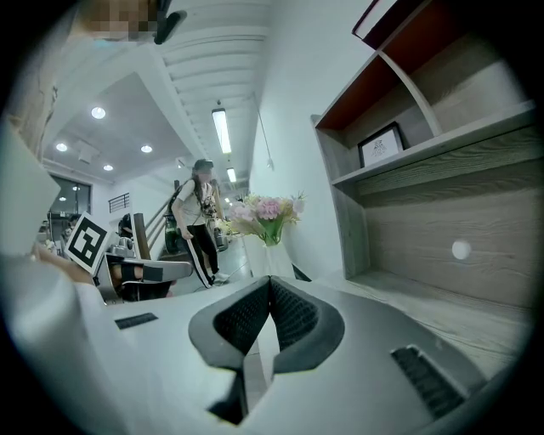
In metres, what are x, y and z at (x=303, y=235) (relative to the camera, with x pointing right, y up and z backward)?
(0.263, -0.169, -1.074)

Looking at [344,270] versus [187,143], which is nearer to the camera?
[344,270]

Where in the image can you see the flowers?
(265, 210)

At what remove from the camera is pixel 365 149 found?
341mm

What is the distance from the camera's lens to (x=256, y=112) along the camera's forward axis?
169.4 cm

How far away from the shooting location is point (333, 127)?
0.385 meters

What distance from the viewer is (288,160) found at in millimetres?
1039

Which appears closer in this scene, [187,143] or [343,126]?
[343,126]

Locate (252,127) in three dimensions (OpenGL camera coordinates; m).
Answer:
(-0.395, 1.723, -2.204)

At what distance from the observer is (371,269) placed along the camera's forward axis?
15.36 inches

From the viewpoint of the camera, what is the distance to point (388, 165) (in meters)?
0.210

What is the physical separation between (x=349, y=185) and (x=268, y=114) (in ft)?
4.523

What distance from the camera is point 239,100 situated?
5.312 ft

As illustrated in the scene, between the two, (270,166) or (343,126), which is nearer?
(343,126)

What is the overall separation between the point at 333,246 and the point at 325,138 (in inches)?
22.12

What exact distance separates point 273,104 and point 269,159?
62.7 cm

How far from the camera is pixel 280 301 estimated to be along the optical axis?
0.089m

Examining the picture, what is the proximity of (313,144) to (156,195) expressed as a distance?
13.547ft
